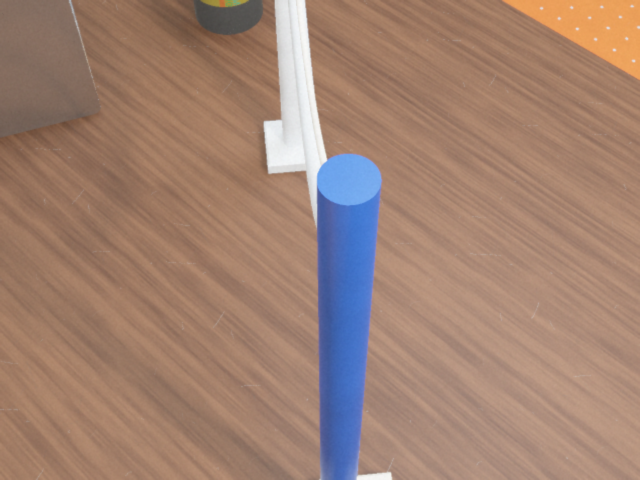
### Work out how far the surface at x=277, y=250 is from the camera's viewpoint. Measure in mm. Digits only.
856

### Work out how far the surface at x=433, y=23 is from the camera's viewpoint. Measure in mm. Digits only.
1024

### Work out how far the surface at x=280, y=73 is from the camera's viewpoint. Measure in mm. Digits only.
827

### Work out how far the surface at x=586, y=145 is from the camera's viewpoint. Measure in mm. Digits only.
924

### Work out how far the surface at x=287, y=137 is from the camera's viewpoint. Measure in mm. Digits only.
894

